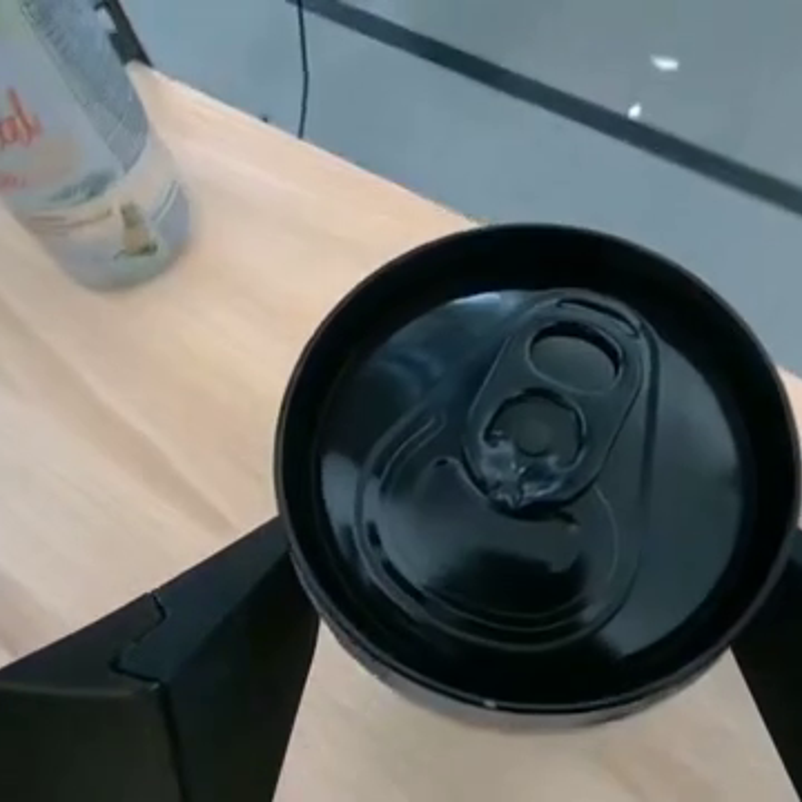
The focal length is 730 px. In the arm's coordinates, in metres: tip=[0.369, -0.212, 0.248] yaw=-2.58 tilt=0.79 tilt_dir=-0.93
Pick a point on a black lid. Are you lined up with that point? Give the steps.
Black lid: pixel (535, 455)
Spot straight below the gripper: (527, 527)
Offset right in the picture: about 0.001 m
Offset up in the picture: about 0.002 m
Picture right, in the arm's axes = (cos(yaw), sin(yaw)) = (cos(-2.58), sin(-2.58)) = (-0.846, -0.533)
Picture up, in the arm's axes = (-sin(yaw), cos(yaw)) = (0.533, -0.846)
Move = offset right * picture right + offset up * picture up = 0.001 * (-0.846, -0.533) + 0.002 * (0.533, -0.846) = (0.000, -0.002) m
New position = tip + move = (0.369, -0.212) + (0.000, -0.002) = (0.369, -0.214) m
Distance to move = sqrt(0.000^2 + (-0.002)^2) = 0.002 m
Lined up (within 0.02 m)? 0.002 < 0.02, so yes
